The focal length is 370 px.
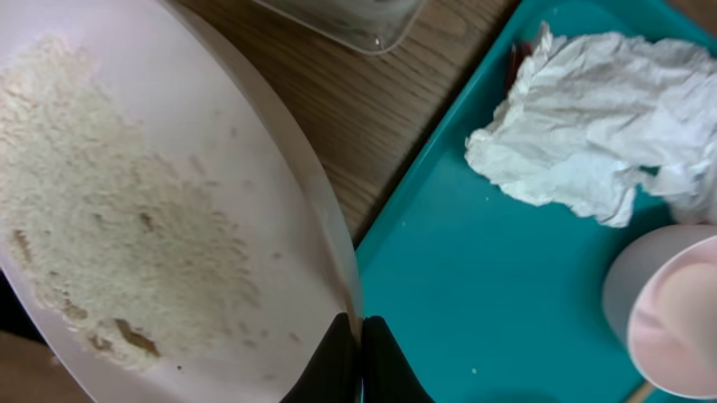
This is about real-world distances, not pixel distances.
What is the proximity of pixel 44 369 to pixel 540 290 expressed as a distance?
1.326 ft

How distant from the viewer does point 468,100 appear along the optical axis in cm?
23.6

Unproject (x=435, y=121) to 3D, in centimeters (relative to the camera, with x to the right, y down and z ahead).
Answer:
(5.1, -5.5, 24.7)

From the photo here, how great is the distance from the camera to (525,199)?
0.249 metres

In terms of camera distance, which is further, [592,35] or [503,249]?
[503,249]

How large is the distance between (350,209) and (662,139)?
0.198 m

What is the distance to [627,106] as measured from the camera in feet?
0.674

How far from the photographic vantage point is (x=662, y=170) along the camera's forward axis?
0.236m

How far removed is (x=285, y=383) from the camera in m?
0.113

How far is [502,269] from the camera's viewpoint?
27.5 centimetres

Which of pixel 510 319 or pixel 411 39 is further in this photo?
pixel 510 319

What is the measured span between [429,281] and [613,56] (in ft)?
0.618

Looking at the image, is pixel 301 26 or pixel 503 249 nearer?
pixel 301 26

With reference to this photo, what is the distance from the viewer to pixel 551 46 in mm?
222

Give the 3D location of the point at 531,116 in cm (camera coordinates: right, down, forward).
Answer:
(9.7, -4.8, 20.5)

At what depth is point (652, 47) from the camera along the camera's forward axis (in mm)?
219

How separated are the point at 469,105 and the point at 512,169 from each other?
50 mm

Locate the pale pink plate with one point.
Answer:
[260, 193]
